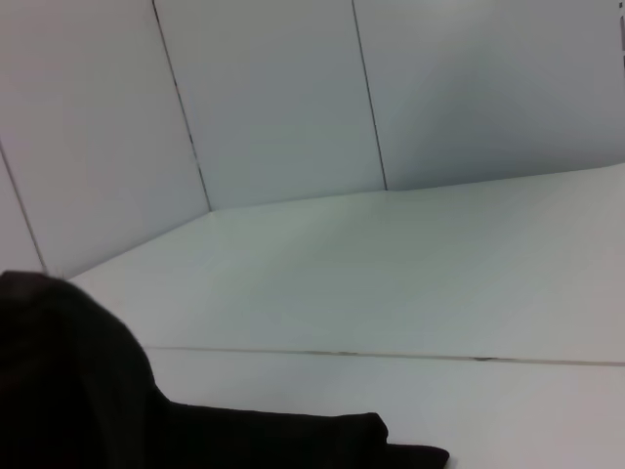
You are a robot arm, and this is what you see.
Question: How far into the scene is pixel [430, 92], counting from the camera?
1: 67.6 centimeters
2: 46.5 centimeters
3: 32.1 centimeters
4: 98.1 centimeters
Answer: 4: 98.1 centimeters

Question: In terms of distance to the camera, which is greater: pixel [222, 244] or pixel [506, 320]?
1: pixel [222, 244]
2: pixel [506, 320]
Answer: 1: pixel [222, 244]

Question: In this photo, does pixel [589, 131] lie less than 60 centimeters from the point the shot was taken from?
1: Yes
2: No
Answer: 2: No

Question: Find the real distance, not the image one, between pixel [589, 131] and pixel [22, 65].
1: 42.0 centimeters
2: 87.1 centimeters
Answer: 2: 87.1 centimeters

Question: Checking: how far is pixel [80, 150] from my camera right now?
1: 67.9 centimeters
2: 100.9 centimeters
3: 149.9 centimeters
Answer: 2: 100.9 centimeters

